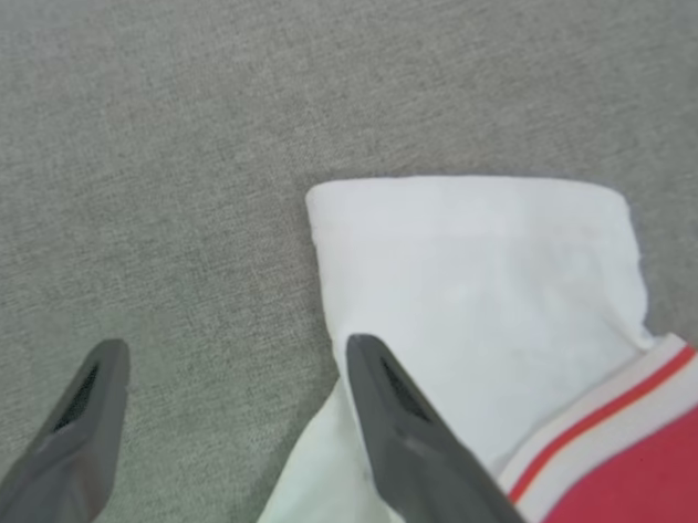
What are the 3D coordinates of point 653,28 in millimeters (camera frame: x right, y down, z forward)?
(117, -92, 236)

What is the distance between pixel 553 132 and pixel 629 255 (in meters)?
0.052

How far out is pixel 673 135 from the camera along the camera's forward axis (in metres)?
0.223

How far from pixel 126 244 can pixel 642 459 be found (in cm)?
18.4

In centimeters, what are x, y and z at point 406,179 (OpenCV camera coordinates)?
(1.9, -2.9, 20.1)

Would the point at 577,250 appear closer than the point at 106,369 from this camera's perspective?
No

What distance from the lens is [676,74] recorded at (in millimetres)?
231

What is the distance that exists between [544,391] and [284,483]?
0.090 meters

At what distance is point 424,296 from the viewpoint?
193 millimetres

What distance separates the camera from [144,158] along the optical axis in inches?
7.75

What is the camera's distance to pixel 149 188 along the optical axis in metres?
0.194

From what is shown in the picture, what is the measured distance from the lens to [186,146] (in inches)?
7.86

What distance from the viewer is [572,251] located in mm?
202

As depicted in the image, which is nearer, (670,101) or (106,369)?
(106,369)

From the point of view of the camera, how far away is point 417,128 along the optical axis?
0.212 m

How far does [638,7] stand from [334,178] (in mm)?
143

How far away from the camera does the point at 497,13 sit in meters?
0.229

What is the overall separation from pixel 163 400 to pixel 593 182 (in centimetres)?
17.0

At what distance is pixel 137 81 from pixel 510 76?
143mm

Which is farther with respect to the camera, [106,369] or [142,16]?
[142,16]

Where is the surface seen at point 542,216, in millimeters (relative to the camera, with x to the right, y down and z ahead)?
(65, -16, 203)
